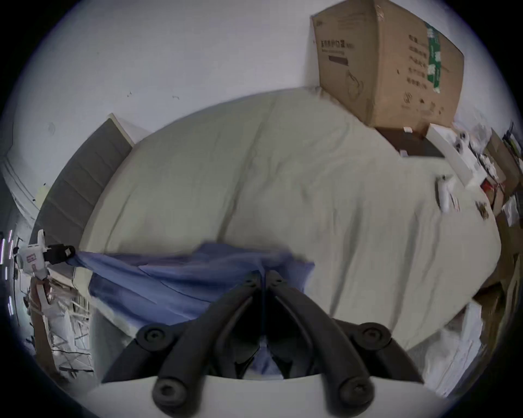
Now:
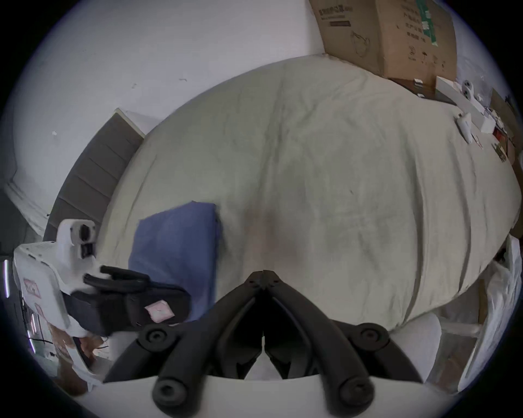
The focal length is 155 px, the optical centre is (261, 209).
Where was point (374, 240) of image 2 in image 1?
hidden
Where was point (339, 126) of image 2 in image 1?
[294, 198]
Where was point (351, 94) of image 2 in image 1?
[321, 153]
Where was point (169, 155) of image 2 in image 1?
[149, 185]
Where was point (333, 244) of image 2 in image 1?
hidden
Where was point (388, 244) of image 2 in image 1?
hidden
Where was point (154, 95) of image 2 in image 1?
[147, 107]
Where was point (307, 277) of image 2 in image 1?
hidden
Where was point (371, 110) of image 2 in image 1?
[334, 178]
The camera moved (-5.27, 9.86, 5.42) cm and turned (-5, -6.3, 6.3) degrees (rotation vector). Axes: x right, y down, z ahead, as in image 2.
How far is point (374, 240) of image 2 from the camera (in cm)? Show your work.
Match in image 1: hidden, so can't triangulate
Depth by eye ≈ 14.7 cm
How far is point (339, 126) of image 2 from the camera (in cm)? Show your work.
Match in image 1: (294, 198)
Lens distortion: too large to triangulate
Depth by eye ≈ 24.1 cm
